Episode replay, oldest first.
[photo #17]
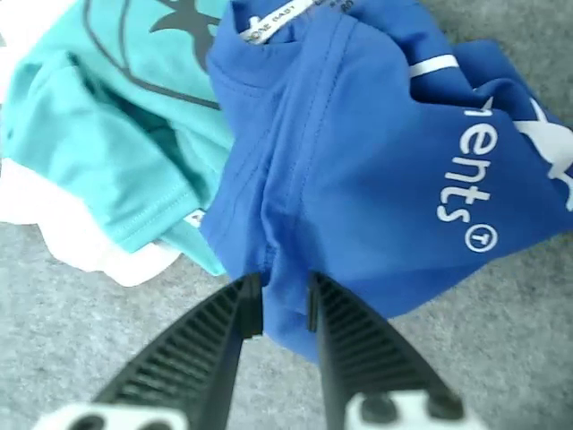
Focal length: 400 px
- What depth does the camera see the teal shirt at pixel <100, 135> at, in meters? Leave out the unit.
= 0.207
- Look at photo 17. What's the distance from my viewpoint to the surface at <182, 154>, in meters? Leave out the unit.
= 0.236
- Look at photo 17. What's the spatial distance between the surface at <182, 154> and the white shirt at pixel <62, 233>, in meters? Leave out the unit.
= 0.085
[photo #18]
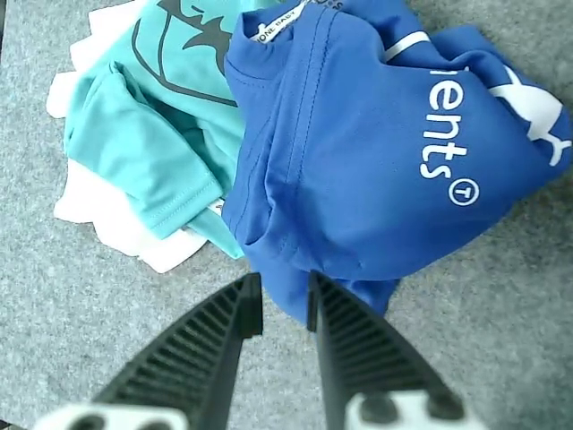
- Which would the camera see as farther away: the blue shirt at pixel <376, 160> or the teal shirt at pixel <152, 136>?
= teal shirt
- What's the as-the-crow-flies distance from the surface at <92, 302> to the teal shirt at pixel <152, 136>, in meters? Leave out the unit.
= 0.161
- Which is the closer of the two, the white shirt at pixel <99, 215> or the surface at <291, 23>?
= surface at <291, 23>
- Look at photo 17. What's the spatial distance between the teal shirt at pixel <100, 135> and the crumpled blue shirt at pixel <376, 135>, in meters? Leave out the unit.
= 0.139
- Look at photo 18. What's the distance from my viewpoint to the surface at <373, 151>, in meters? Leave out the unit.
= 0.192
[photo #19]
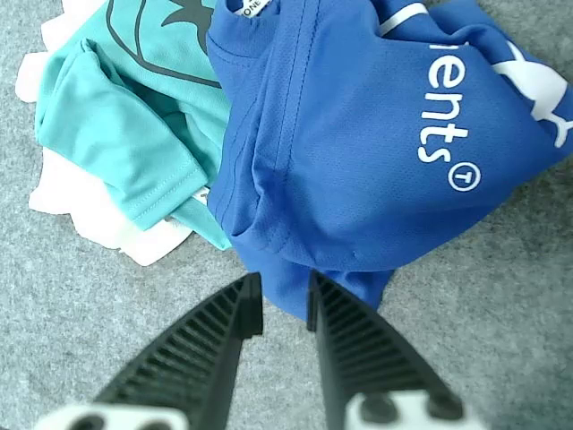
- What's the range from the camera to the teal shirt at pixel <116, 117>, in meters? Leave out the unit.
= 0.233
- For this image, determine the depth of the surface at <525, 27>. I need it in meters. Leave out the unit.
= 0.211
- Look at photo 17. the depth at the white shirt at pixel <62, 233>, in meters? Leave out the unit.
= 0.241
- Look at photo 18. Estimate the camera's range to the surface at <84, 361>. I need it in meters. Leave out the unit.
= 0.327
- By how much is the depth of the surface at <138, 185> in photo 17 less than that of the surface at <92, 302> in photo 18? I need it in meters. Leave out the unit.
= 0.104
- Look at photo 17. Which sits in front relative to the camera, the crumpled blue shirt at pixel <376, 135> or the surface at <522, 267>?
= crumpled blue shirt at pixel <376, 135>
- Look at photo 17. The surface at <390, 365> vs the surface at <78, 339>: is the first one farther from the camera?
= No.
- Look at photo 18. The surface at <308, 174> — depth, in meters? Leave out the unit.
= 0.208
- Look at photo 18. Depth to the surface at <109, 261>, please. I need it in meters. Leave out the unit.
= 0.325
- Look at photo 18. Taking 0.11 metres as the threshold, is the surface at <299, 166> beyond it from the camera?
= Yes.
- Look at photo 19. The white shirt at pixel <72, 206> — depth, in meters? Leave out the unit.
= 0.272
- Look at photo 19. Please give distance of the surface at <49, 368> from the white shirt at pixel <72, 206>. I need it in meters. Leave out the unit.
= 0.141
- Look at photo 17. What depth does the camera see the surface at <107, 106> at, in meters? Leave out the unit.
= 0.200
